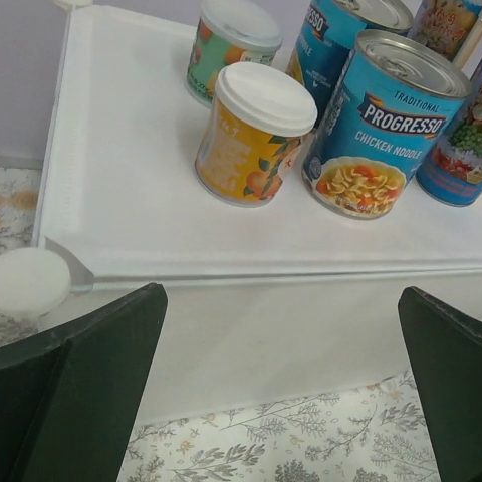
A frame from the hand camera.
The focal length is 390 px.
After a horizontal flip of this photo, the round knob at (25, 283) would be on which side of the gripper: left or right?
right
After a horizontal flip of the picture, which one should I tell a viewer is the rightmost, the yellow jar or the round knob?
the round knob
